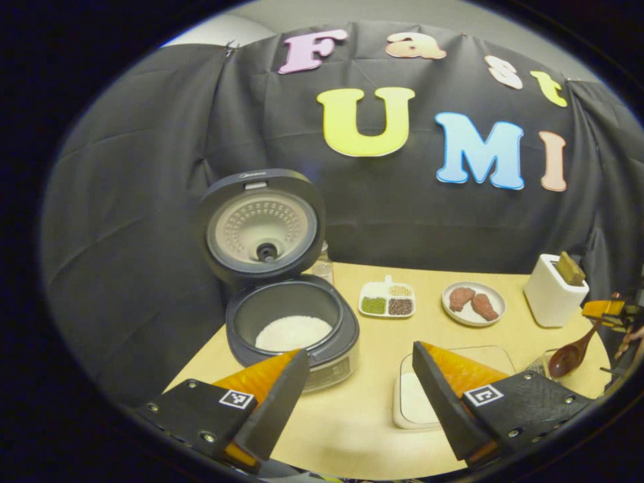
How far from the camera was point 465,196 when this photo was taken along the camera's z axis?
62.8 cm

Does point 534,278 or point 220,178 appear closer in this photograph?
point 534,278

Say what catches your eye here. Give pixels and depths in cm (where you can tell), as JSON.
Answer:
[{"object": "small wire basket", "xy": [539, 365]}, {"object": "rice cooker", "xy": [331, 349], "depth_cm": 29.4}, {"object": "white chopstick holder", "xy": [554, 298]}, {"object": "wooden spoon", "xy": [569, 355]}, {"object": "clear rice container", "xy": [415, 399]}]

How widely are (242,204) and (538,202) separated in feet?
3.36

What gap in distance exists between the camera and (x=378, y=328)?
49.3 centimetres

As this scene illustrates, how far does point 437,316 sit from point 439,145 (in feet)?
2.10

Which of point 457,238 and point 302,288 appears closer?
point 302,288

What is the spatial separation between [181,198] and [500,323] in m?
1.21

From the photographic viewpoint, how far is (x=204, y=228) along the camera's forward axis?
1.069 feet

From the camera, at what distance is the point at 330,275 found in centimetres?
61.5

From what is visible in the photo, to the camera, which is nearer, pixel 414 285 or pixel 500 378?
pixel 500 378

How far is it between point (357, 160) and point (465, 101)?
50.2cm

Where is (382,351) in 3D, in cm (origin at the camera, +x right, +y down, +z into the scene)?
(12.8, 28.8, 41.6)

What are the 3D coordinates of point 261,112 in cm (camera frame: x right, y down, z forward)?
(-27.7, -59.1, 70.4)

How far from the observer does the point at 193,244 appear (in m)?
0.80

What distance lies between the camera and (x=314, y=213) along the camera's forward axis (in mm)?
401

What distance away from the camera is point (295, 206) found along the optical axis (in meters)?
0.39

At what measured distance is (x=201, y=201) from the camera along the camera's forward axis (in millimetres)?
293
